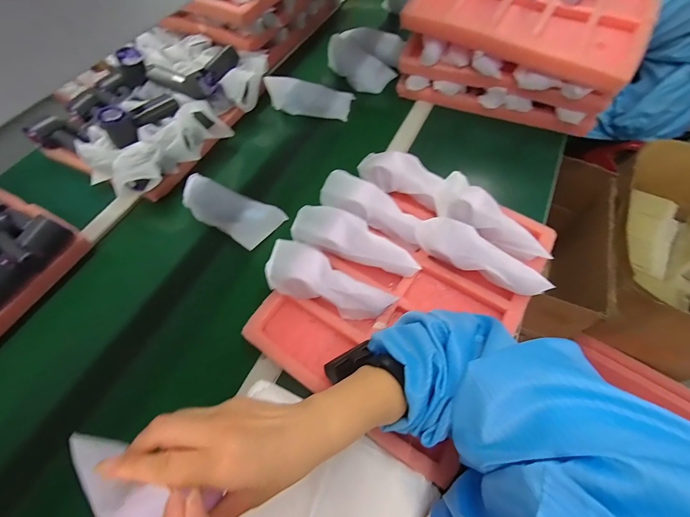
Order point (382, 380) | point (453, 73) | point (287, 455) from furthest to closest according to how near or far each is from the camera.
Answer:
point (453, 73) > point (382, 380) > point (287, 455)

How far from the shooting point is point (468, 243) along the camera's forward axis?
0.464 meters

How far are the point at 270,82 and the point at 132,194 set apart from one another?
397 millimetres

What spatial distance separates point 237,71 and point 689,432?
0.892 metres

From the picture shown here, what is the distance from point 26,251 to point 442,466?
716 millimetres

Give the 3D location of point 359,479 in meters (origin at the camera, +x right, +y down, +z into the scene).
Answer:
(0.017, 0.258, 0.362)

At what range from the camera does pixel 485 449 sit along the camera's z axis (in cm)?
25.0

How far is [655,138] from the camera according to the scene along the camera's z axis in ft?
3.370

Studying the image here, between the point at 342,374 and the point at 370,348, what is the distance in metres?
0.047

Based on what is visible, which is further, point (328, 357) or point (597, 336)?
point (597, 336)

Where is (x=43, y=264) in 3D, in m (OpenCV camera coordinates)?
(-0.519, 0.012, 0.536)

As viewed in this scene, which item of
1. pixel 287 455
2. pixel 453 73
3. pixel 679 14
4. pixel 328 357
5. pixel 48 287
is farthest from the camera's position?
pixel 679 14

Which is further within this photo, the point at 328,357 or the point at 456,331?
the point at 328,357

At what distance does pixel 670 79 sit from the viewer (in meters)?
0.891

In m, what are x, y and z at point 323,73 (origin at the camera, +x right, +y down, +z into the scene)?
(-0.075, -0.651, 1.098)

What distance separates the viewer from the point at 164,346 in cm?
53.4

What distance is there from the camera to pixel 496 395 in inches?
10.06

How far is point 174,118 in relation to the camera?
2.164ft

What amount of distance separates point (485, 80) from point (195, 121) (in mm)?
606

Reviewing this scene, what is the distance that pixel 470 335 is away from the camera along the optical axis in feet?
1.204

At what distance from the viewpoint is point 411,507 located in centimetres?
36.0

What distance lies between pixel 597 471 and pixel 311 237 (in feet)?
1.343

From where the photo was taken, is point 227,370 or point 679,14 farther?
point 679,14
